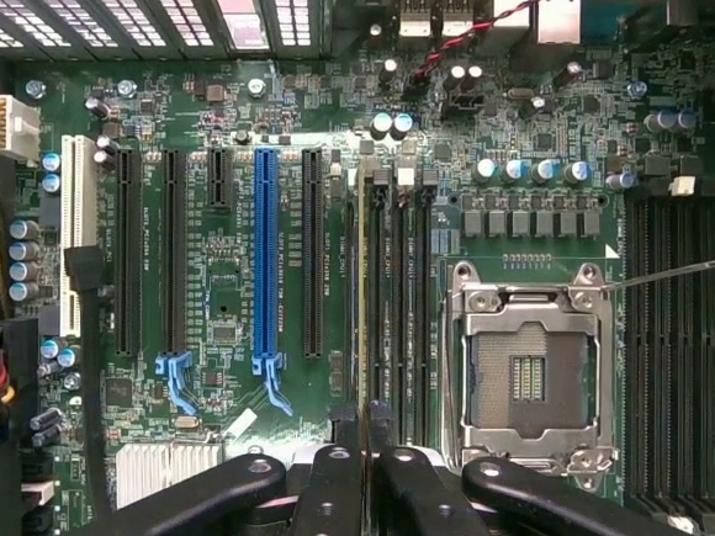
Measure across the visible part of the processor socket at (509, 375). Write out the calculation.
Physical size ≈ 7.5 cm
Edge pixels: (445, 374), (612, 377)
Apparent size = √((612 − 445)² + (377 − 374)²) = 167 px
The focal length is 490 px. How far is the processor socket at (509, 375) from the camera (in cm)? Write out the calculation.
Depth = focal length × physical size / apparent size = 490 × 7.5 / 167 = 22.0 cm
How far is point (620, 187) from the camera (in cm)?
21.2
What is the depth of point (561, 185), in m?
0.22
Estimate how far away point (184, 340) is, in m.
0.22
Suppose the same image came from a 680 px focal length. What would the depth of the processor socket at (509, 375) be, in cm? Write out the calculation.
Depth = focal length × physical size / apparent size = 680 × 7.5 / 167 = 30.5 cm
